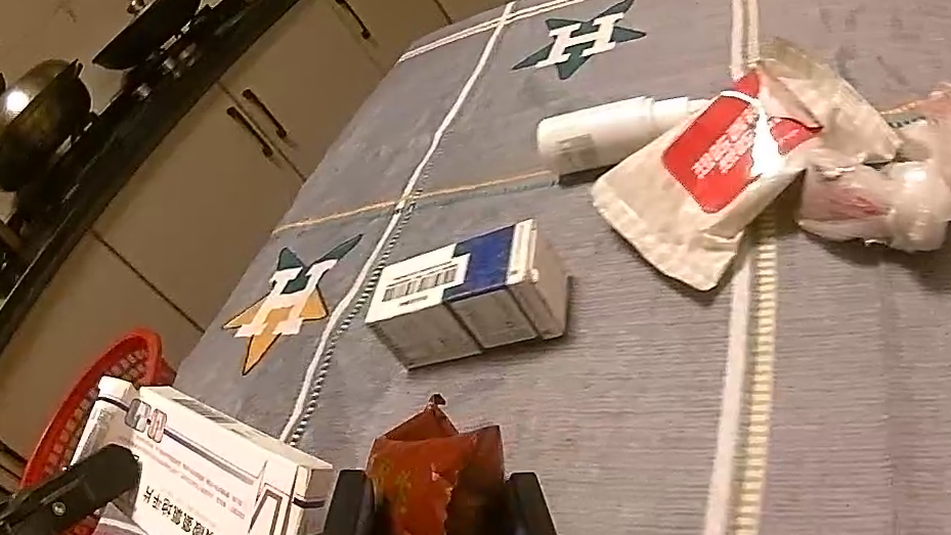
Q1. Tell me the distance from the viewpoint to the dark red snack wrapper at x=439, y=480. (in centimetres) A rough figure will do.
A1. About 11 cm

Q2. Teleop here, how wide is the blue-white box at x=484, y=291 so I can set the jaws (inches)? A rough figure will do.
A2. About 2 in

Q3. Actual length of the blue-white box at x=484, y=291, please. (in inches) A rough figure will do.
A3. About 3 in

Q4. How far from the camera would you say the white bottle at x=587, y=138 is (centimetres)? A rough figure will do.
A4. About 28 cm

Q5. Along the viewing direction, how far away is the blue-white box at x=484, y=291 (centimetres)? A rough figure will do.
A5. About 23 cm

